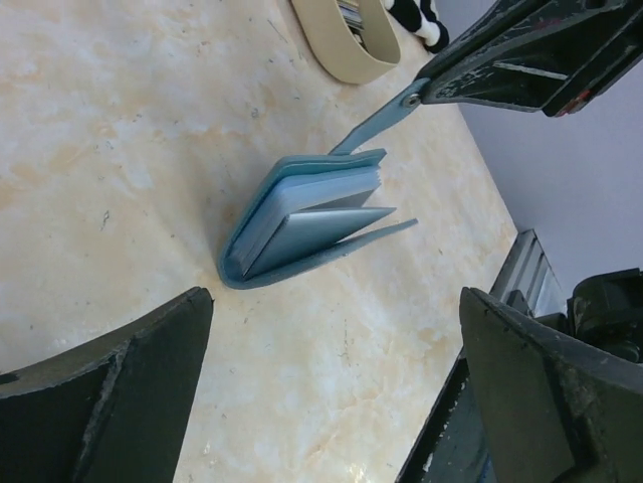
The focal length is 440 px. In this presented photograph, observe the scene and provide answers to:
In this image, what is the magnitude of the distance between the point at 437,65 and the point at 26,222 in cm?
19.1

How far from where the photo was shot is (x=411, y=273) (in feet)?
1.292

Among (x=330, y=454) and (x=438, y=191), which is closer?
(x=330, y=454)

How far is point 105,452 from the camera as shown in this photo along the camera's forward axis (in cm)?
8.3

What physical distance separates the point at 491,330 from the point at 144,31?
25.4cm

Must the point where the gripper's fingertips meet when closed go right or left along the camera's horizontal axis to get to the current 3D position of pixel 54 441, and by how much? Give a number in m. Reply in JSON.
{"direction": "left", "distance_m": 0.046}

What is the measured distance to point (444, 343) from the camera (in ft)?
1.308

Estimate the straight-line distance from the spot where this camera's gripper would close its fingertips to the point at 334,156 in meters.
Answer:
0.107

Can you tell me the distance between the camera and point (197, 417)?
0.206m

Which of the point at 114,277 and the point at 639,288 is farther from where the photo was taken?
the point at 639,288

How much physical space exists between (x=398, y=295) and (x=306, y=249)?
0.145 meters

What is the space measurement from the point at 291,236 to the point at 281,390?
0.089 m

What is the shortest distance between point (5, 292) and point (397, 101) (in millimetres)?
185

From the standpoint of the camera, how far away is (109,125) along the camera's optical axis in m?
0.221

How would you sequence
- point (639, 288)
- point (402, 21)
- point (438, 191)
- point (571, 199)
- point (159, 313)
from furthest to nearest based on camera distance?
point (571, 199) → point (402, 21) → point (438, 191) → point (639, 288) → point (159, 313)

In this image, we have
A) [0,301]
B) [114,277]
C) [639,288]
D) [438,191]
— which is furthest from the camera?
[438,191]

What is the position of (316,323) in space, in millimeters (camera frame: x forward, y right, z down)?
(285, -3, 54)

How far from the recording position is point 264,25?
0.350m

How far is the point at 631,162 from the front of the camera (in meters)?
0.632

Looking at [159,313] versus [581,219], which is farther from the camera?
[581,219]

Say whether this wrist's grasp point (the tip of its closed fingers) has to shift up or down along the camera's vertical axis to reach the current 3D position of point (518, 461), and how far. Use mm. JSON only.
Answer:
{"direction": "down", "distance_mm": 32}

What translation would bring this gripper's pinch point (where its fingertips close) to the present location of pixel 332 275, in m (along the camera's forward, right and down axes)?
(0.163, 0.004, 0.005)

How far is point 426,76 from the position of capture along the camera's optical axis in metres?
0.202

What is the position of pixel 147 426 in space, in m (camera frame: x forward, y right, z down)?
(0.100, -0.040, 0.042)

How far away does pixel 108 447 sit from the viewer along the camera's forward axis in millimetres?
84

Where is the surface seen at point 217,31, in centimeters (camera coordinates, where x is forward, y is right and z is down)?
(30.6, -7.3, -14.7)

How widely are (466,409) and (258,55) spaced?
34.5 centimetres
